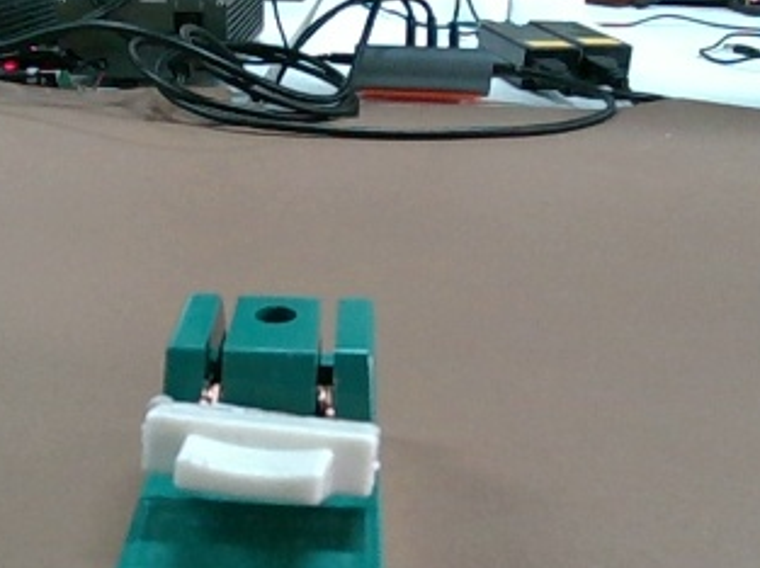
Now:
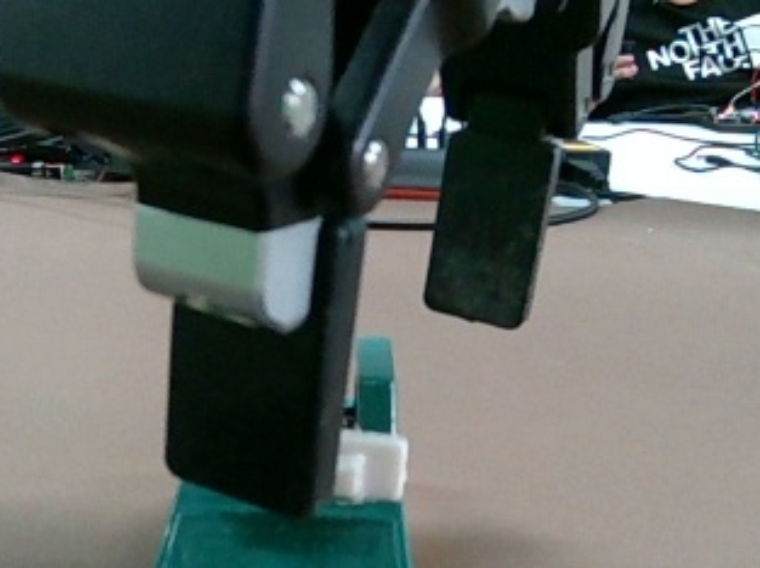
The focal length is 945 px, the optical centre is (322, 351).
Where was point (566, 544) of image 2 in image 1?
[556, 506]
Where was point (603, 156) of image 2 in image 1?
[623, 50]
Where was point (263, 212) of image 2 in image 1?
moved
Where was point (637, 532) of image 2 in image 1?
[630, 492]
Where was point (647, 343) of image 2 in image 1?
[655, 271]
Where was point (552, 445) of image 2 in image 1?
[549, 391]
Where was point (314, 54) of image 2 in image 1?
moved
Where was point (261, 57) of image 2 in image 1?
moved
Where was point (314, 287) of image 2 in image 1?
moved
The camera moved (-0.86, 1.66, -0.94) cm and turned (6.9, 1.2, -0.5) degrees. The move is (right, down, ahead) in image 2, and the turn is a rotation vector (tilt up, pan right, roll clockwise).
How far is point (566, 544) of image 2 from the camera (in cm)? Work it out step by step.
Match in image 1: (556, 506)
Lens distortion: small
With the camera's turn undone = (556, 506) rotated by (-6.9, -1.2, 0.5) degrees = (539, 627)
Disparity in y = 627 - 544 = 83 px
Pixels from centre = 627 - 351 = 276 px
Depth = (focal length · move down - pixels from centre · move ahead) / disparity = (945 · 1.66 - 276 · (-0.94)) / 83 = (1568.7 - (-259.44)) / 83 = 1828.14 / 83 = 22.0 cm
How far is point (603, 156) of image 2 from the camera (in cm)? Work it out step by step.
Match in image 1: (623, 50)
Lens distortion: small
With the camera's turn undone = (623, 50) rotated by (-6.9, -1.2, 0.5) degrees = (595, 175)
Disparity in y = 175 - 156 = 19 px
Pixels from centre = 175 - 351 = -176 px
Depth = (focal length · move down - pixels from centre · move ahead) / disparity = (945 · 1.66 - (-176) · (-0.94)) / 19 = (1568.7 - 165.44) / 19 = 1403.26 / 19 = 73.9 cm
